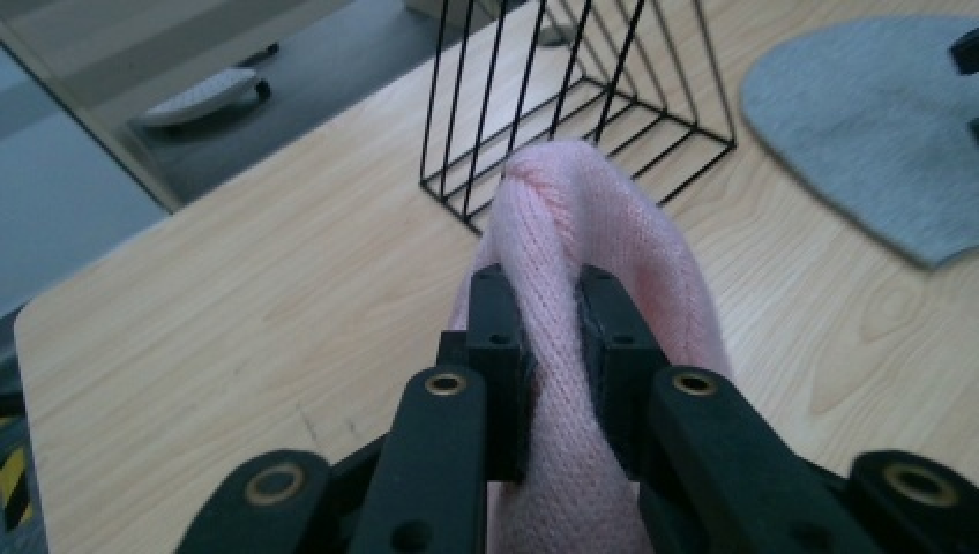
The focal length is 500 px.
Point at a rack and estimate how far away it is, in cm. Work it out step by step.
Location: (589, 70)
Edge pixels: (426, 125), (720, 78)
Apparent span = √((720 - 426)² + (125 - 78)²) = 298 px
True span ≈ 26.3 cm
Distance = focal length × true span / apparent span = 500 × 26.3 / 298 = 44.1 cm
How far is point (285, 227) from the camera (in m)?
0.415
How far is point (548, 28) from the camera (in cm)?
54.2
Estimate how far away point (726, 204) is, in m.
0.343
